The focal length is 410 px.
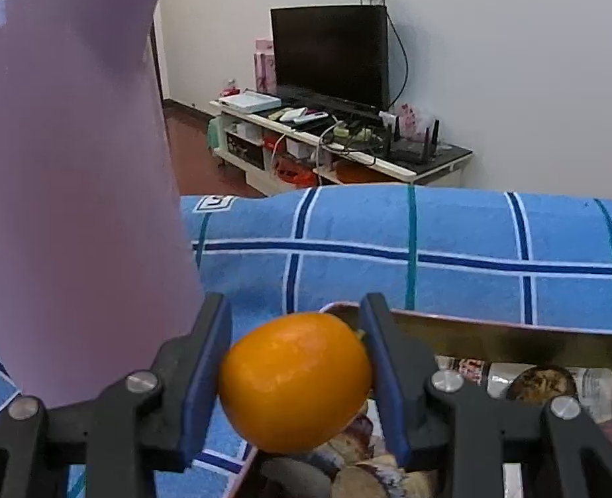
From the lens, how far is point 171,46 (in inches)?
138.38

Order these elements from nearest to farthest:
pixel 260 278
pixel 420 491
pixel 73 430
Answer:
pixel 73 430 → pixel 420 491 → pixel 260 278

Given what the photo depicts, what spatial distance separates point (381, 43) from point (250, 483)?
1.62 meters

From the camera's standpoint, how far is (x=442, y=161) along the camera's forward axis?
4.553 ft

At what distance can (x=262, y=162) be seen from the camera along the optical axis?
213.5 cm

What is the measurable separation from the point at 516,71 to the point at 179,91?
3367mm

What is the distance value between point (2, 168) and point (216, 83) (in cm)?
323.1

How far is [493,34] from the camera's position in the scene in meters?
1.19

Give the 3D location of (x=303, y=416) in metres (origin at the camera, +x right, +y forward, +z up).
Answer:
(0.000, 0.087, -0.038)

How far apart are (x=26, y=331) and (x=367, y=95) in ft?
5.48

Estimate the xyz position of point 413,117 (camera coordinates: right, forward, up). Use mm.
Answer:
(427, 1492, 509)

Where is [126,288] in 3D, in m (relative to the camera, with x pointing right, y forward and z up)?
(-0.078, 0.165, -0.019)

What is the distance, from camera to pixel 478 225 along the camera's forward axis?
262mm

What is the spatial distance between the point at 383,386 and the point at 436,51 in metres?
1.62

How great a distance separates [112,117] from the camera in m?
0.14

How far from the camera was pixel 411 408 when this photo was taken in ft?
0.25

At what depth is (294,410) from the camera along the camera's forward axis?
8.7 cm

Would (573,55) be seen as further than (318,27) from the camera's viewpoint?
No

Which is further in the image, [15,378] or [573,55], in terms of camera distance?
[573,55]

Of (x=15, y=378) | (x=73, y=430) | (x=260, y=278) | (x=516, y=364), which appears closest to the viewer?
(x=73, y=430)

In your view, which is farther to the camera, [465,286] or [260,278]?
[260,278]

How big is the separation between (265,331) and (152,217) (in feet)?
0.33

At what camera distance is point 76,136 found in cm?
12.5
